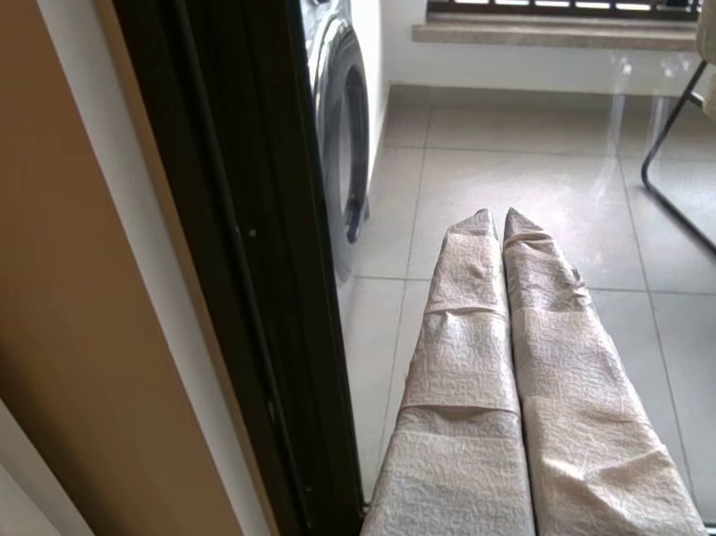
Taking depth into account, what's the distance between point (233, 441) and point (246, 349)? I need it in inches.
The estimated distance from point (246, 349) to point (233, 441) is 5.3 inches.

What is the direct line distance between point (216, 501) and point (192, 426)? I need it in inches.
The Euclidean distance from point (216, 501) to point (192, 426) measures 5.9 inches.

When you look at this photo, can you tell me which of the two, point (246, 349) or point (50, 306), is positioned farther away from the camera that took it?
Depth comparison of point (246, 349) and point (50, 306): the farther is point (246, 349).

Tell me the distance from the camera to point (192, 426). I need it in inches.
The scene depth at point (192, 426) is 29.1 inches.

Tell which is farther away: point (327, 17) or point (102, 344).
Measured from the camera, the farther of point (327, 17) and point (102, 344) is point (327, 17).

